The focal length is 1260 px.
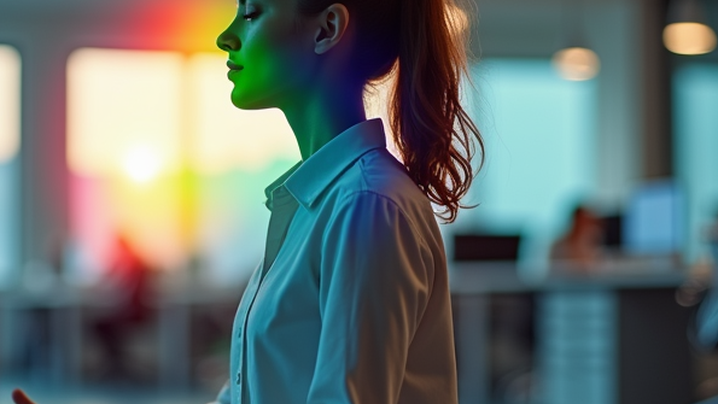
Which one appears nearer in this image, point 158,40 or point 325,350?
point 325,350

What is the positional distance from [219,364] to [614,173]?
13.2 ft

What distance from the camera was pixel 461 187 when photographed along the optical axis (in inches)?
54.8

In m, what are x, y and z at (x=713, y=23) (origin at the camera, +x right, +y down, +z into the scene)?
(2.96, -1.49, 10.71)

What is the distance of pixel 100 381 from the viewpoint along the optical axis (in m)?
10.1

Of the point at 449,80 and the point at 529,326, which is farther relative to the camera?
the point at 529,326

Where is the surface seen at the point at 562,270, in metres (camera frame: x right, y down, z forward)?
(1.23, 0.42, 7.69)

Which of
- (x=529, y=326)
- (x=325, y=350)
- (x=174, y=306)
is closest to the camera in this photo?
(x=325, y=350)

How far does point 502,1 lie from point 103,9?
144 inches

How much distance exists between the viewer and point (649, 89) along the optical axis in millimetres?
11211

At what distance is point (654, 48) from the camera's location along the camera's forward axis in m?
11.3

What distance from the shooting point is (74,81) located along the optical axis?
12058 millimetres

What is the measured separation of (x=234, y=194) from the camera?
41.1 feet

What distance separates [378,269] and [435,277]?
0.12 m

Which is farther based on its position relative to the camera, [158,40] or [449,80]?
[158,40]

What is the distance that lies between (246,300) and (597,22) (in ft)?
36.2

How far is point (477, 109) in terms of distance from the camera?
4.87ft

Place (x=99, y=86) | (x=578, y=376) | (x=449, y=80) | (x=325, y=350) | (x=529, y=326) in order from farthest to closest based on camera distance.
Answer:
(x=99, y=86) > (x=529, y=326) > (x=578, y=376) > (x=449, y=80) > (x=325, y=350)

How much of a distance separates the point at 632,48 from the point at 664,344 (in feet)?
16.3

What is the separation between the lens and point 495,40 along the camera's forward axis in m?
13.1

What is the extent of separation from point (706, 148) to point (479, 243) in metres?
2.77

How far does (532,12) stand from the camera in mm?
12013

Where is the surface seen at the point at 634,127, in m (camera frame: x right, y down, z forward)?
(2.41, -0.65, 11.20)
